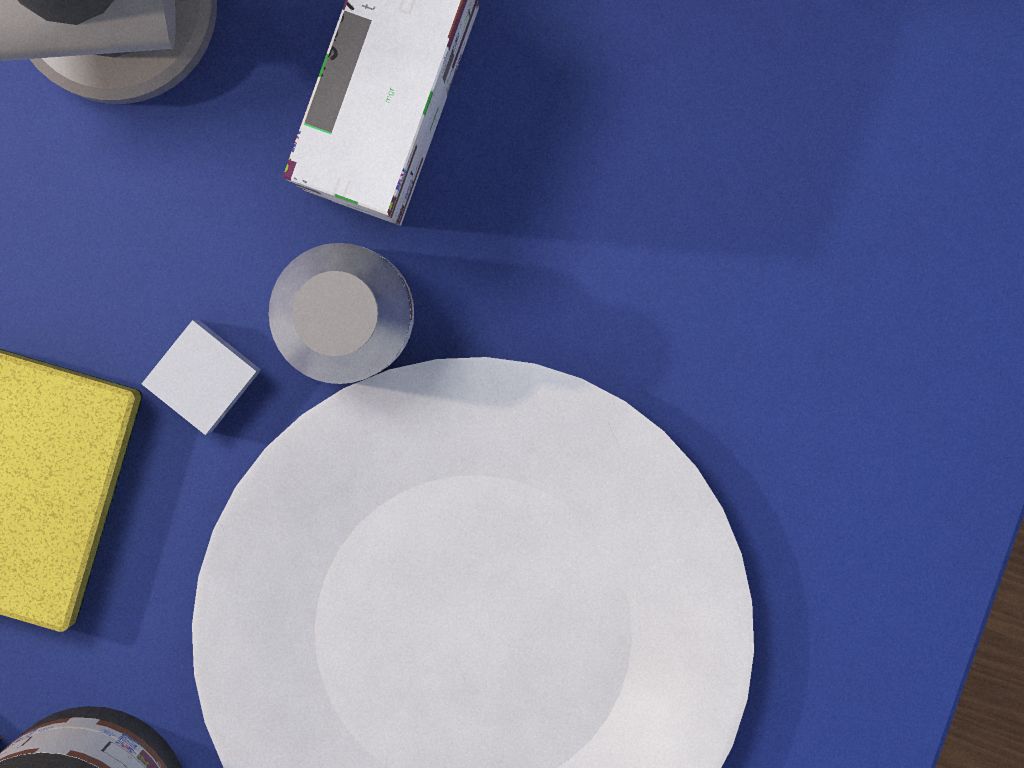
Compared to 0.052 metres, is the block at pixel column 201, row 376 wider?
No.
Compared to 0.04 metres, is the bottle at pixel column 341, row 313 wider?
Yes.
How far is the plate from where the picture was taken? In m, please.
1.43 metres.
